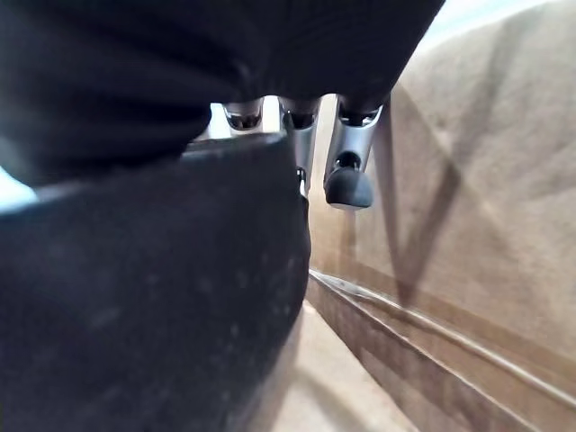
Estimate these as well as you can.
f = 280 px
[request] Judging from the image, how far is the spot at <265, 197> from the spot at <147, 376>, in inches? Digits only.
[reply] 2.1
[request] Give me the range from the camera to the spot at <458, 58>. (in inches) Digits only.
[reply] 4.5
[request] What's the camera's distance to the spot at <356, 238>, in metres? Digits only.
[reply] 0.166
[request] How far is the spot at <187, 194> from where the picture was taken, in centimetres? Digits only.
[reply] 6.5
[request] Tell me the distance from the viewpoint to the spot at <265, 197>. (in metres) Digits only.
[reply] 0.083
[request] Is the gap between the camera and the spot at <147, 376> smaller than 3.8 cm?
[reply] No.
